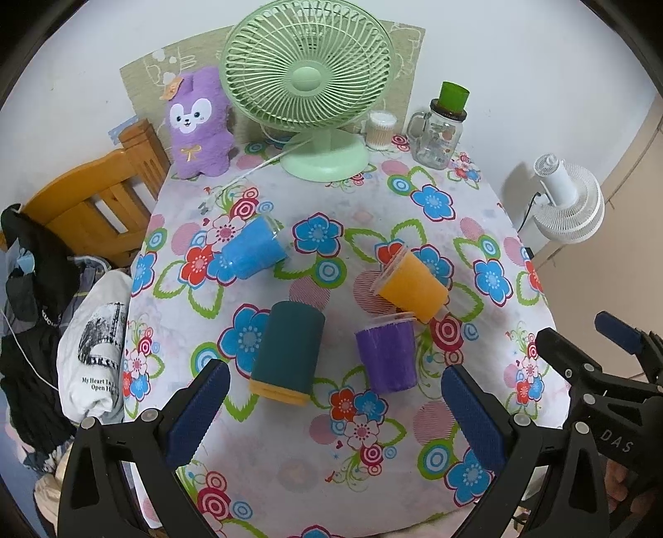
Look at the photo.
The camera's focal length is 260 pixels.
Pick the farther one: the purple plush toy at (x=199, y=124) or the purple cup at (x=388, y=356).
a) the purple plush toy
b) the purple cup
a)
Please tell me the depth of the orange cup at (x=412, y=288) as seen from the camera.
a) 28 centimeters
b) 42 centimeters
a)
which one closer to camera, the cotton swab box at (x=381, y=130) or the blue cup at (x=253, y=253)?
a) the blue cup
b) the cotton swab box
a)
Please identify which of the surface at (x=367, y=237) and the flowered tablecloth at (x=315, y=455) is nearest the camera.
a) the flowered tablecloth at (x=315, y=455)
b) the surface at (x=367, y=237)
a)
What's the distance between the orange cup at (x=412, y=288) and the cotton swab box at (x=381, y=130)?
a) 35 centimeters
b) 19 centimeters
c) 65 centimeters
d) 10 centimeters
a)
What's the depth to the green desk fan at (x=309, y=83)?
a) 11 centimeters
b) 6 centimeters
c) 44 centimeters
d) 22 centimeters
d)
What distance separates the surface at (x=372, y=254) from the camera?
a) 76 centimeters
b) 36 centimeters
c) 158 centimeters
d) 330 centimeters
b)
